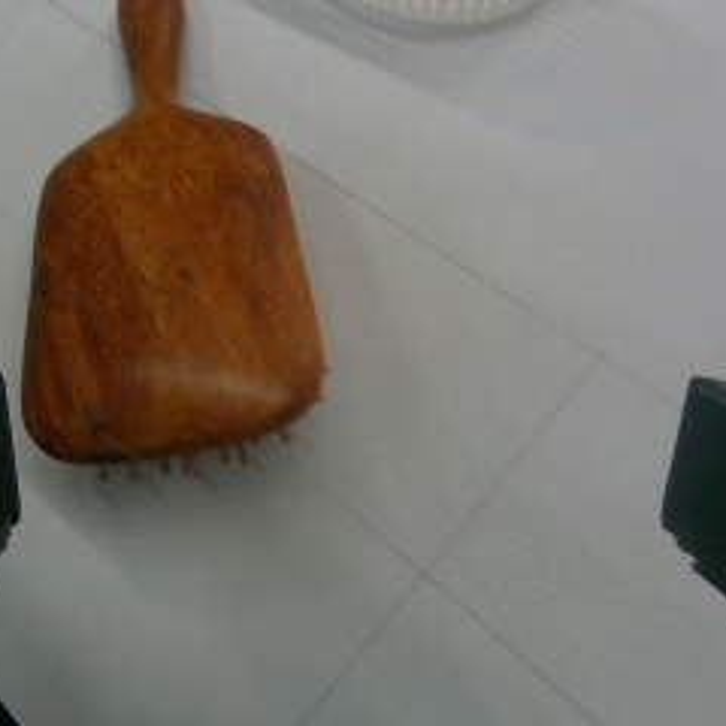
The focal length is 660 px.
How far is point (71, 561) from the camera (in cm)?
20.6
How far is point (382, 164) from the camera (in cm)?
25.6
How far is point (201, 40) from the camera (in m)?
0.295
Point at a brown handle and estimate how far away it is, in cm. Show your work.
Pixel: (158, 52)
Edges: (125, 52), (179, 52)
Apparent size = 179 - 125 = 54 px
Real size ≈ 2.2 cm
Depth = focal length * real size / apparent size = 660 * 2.2 / 54 = 26.9 cm
